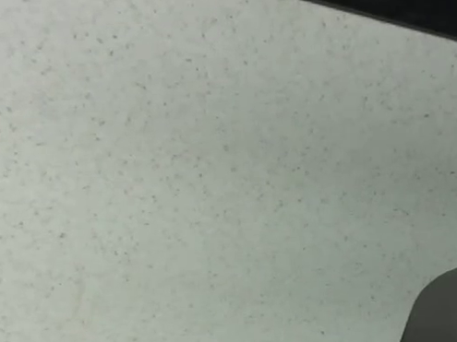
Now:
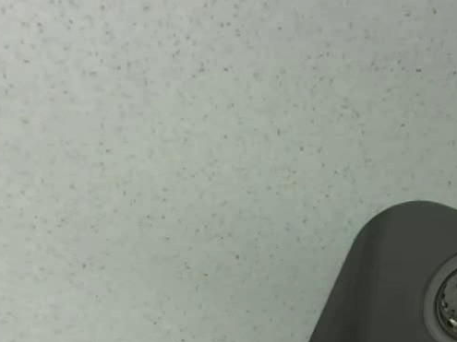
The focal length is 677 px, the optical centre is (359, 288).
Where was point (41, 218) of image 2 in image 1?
[169, 331]
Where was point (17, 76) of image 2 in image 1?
[141, 236]
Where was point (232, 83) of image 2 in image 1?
[305, 210]
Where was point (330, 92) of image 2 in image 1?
[384, 201]
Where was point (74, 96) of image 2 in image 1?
[185, 242]
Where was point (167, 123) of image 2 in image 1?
[258, 247]
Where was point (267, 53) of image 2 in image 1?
[331, 183]
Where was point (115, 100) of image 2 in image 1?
[217, 239]
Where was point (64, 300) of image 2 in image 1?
out of view
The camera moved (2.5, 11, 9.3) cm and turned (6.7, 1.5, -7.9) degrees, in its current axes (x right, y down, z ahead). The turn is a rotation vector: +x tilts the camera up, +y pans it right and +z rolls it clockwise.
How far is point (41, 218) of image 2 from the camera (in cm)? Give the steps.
Same point in image 1: (169, 331)
Lens distortion: small
Without the rotation = (169, 331) rotated by (-6.7, -1.5, 7.9) degrees = (138, 383)
Disparity in y = 383 − 218 = 165 px
Pixels from centre = 383 − 288 = 95 px
Depth = (focal length × move down − pixels from centre × move ahead) ÷ disparity = (677 × 11 − 95 × 9.3) ÷ 165 = (7447 − 883.5) ÷ 165 = 6563.5 ÷ 165 = 39.8 cm
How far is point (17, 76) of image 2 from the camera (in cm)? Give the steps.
Same point in image 1: (141, 236)
Lens distortion: small
Without the rotation = (141, 236) rotated by (-6.7, -1.5, 7.9) degrees = (126, 284)
Disparity in y = 284 − 76 = 208 px
Pixels from centre = 284 − 288 = -4 px
Depth = (focal length × move down − pixels from centre × move ahead) ÷ disparity = (677 × 11 − (-4) × 9.3) ÷ 208 = (7447 − (-37.2)) ÷ 208 = 7484.2 ÷ 208 = 36.0 cm
